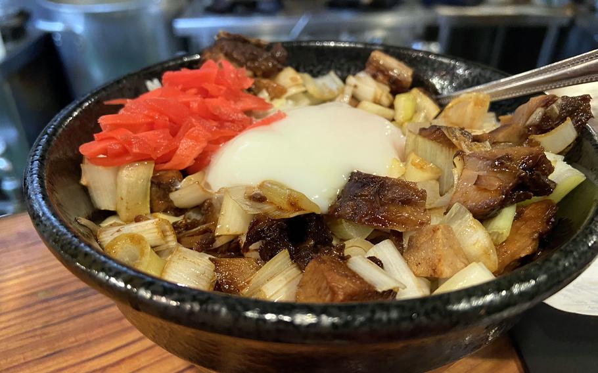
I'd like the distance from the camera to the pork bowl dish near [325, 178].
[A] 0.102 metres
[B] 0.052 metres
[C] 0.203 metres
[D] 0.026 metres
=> C
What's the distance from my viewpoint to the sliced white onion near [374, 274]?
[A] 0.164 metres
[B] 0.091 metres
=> A
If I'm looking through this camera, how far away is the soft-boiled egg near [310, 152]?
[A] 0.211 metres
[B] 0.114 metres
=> A
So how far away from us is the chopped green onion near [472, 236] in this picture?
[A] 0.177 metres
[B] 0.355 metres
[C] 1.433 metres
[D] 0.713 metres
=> A
